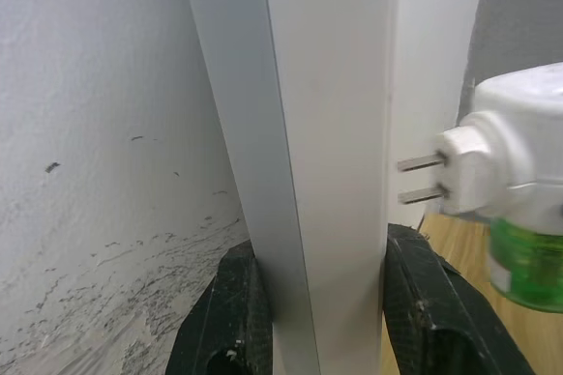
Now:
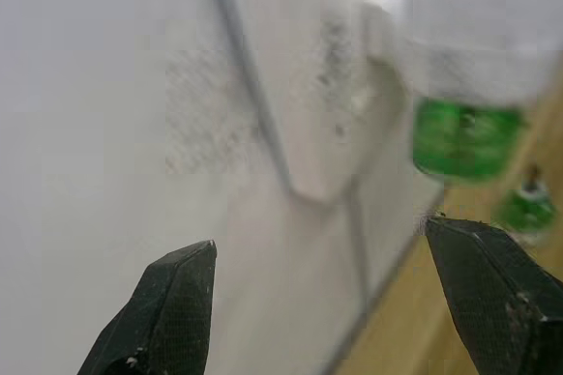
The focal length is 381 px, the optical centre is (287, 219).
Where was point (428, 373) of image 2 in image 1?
out of view
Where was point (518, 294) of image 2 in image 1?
on the gripper
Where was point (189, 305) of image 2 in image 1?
on the gripper
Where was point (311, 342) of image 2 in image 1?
out of view
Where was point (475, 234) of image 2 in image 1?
on the gripper
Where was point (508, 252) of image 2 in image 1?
on the gripper
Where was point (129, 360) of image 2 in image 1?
on the gripper
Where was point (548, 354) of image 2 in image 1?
on the gripper
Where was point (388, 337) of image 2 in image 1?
out of view
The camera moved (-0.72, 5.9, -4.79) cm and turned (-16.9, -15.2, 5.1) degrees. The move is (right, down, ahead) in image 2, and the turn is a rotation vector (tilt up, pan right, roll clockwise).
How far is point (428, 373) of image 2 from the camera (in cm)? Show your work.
In image 1: out of view, so can't triangulate
Depth by eye ≈ 29.3 cm
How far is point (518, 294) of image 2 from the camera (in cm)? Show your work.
In image 1: it moves with the camera, so can't triangulate
Depth by eye ≈ 6.4 cm
